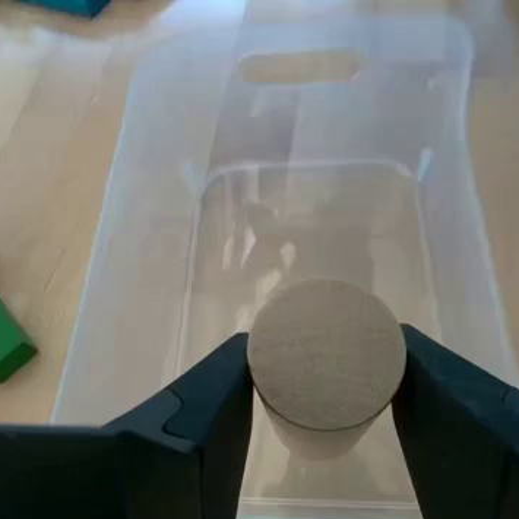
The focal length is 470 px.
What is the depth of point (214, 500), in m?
0.064
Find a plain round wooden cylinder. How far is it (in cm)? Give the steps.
Pixel: (326, 355)
Opposite edges: (247, 355), (405, 355)
Size in the image = 405 - 247 = 158 px
True size ≈ 2.8 cm
Distance from the camera = focal length · true size / size in the image = 470 · 2.8 / 158 = 8.3 cm
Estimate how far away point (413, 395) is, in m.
0.085
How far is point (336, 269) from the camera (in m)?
0.236
